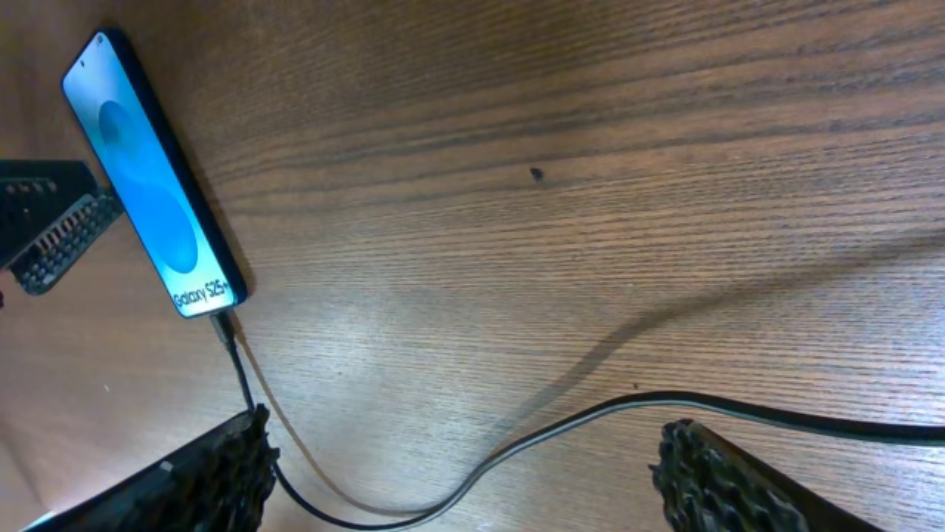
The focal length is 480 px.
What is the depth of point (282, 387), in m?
0.299
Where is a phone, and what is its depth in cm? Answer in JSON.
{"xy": [107, 87], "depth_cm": 26.0}
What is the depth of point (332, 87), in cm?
19.8
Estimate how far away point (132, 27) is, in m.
0.246
